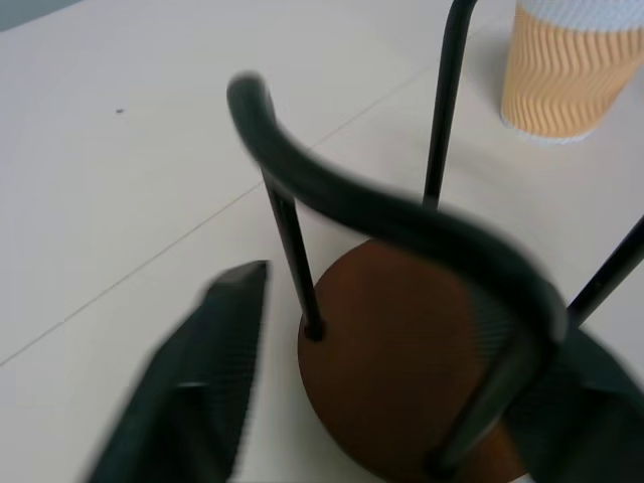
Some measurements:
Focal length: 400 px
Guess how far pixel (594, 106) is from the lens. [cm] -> Maybe 21 cm.
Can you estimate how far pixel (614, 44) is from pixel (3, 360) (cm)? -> Close to 33 cm.
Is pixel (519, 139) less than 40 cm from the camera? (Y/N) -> Y
